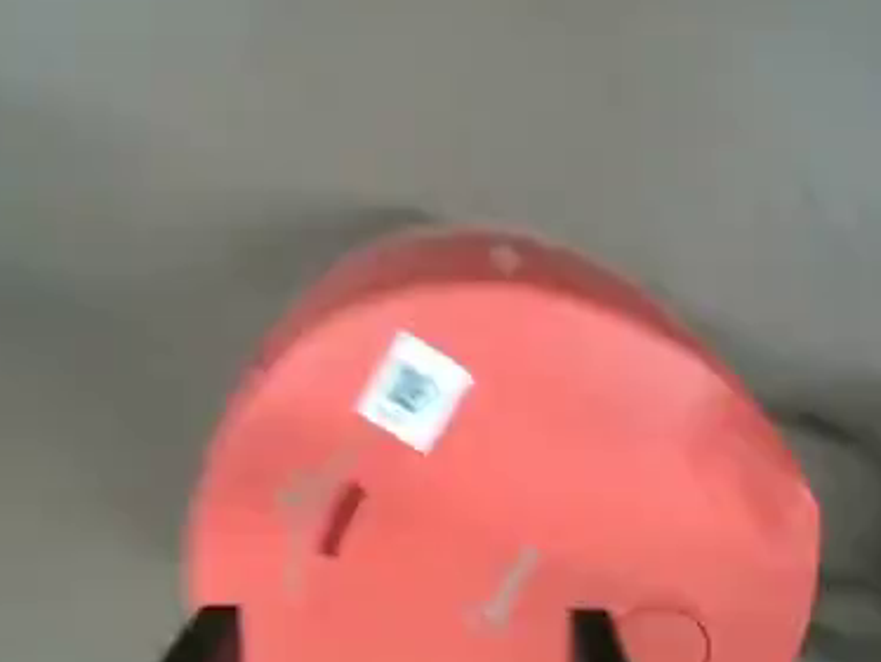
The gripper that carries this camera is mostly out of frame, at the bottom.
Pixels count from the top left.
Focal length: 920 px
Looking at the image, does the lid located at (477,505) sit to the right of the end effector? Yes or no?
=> yes
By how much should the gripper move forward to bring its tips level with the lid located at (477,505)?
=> The lid located at (477,505) is 10.1 centimetres ahead.
